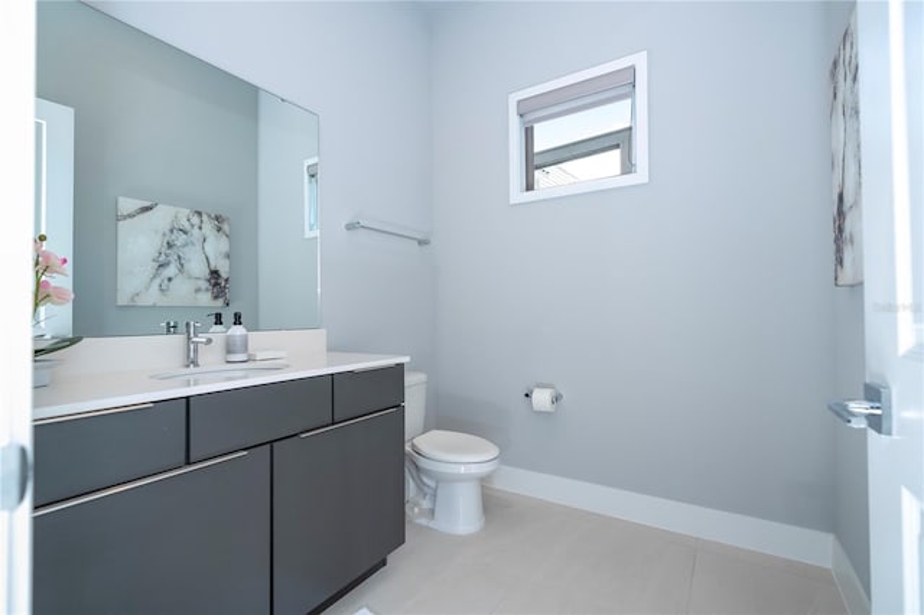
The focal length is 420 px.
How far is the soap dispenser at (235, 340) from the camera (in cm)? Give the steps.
Endpoints: (237, 311), (237, 362)
Physical span ≈ 20.3 cm
Span in pixels = 362 - 311 = 51 px
Distance from the camera = focal length × physical span / span in pixels = 420 × 20.3 / 51 = 167.2 cm
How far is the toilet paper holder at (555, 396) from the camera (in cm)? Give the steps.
Endpoints: (524, 391), (562, 397)
Physical span ≈ 22.2 cm
Span in pixels = √((562 - 524)² + (397 - 391)²) = 38 px
Distance from the camera = focal length × physical span / span in pixels = 420 × 22.2 / 38 = 245.4 cm
